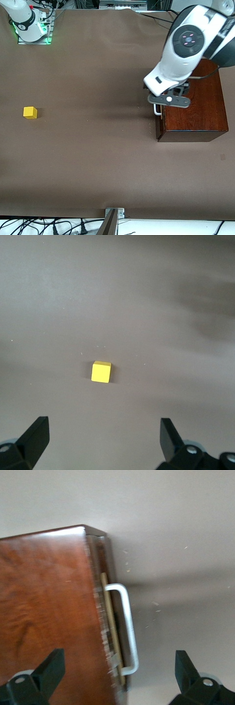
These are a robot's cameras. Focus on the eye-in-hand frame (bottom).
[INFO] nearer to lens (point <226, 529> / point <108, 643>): point <108, 643>
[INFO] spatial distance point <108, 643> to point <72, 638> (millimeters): 51
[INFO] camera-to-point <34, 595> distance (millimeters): 256
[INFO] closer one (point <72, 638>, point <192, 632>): point <72, 638>
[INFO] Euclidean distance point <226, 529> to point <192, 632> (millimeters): 258
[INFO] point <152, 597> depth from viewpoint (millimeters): 460
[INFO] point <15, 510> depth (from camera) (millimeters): 437
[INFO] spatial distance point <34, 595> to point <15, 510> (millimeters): 285
